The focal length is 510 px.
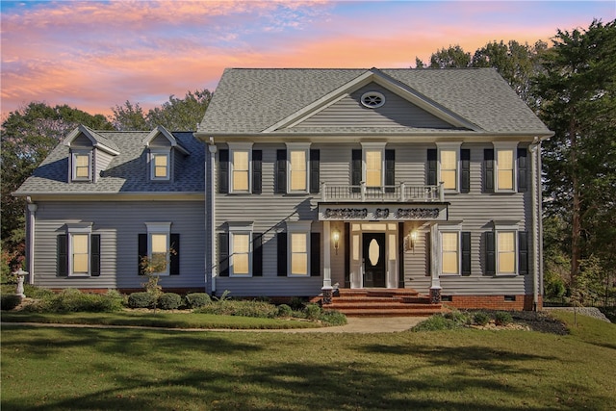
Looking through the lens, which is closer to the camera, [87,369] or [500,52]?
[87,369]

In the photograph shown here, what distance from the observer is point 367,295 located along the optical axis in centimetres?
2061

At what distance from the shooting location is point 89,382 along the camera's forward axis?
9.20 metres

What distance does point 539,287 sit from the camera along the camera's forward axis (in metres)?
21.7

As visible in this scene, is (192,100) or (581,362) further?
(192,100)

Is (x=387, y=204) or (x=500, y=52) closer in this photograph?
(x=387, y=204)

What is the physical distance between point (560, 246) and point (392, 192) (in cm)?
1467

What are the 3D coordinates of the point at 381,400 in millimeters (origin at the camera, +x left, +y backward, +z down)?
(-1263, -8750, 3353)

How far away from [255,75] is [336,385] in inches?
770

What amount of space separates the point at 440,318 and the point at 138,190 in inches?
535

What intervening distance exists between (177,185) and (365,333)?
11.4 meters

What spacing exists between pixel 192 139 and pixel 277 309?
11.2 metres

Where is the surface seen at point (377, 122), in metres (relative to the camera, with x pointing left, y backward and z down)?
(-2.96, -21.62, -3.51)

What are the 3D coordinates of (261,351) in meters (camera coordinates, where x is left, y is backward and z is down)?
(1.12, -12.27, 3.52)

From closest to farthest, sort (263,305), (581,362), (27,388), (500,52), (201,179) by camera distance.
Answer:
1. (27,388)
2. (581,362)
3. (263,305)
4. (201,179)
5. (500,52)

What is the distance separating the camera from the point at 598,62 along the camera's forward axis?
27.7 m

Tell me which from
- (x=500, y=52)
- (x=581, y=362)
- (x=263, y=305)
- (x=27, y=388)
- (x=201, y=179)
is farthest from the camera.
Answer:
(x=500, y=52)

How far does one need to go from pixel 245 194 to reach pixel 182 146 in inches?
207

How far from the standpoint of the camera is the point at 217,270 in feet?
70.1

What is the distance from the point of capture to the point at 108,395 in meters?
8.53

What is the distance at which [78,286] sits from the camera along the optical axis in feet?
72.1

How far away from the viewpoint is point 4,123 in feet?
131

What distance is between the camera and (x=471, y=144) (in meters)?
21.7
